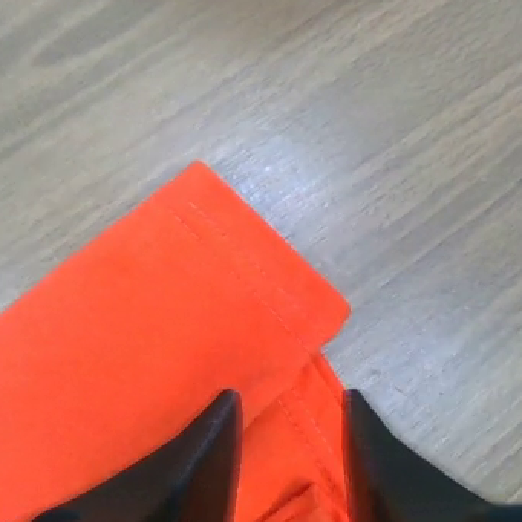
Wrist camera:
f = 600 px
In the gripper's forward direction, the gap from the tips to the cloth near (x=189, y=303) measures 53 millimeters.
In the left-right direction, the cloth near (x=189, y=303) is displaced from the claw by 35 millimeters to the left.
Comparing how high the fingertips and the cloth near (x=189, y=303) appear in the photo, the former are lower.
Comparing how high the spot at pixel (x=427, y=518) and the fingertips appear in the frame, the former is lower.
